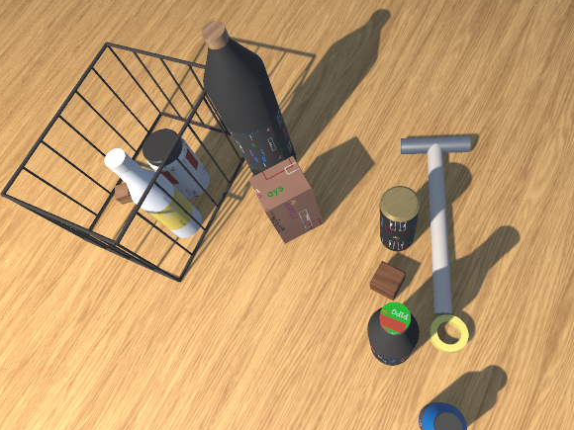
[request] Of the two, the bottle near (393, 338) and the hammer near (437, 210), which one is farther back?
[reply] The hammer is further away.
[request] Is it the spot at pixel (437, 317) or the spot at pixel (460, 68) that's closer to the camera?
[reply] The closer one is the spot at pixel (437, 317).
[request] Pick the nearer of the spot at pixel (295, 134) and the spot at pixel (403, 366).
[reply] It's the spot at pixel (403, 366).
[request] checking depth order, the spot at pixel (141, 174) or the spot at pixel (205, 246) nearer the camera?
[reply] Should be the spot at pixel (141, 174).
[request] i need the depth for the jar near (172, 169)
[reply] That's 70.1 centimetres.
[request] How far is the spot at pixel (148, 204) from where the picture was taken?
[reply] About 64.3 centimetres.
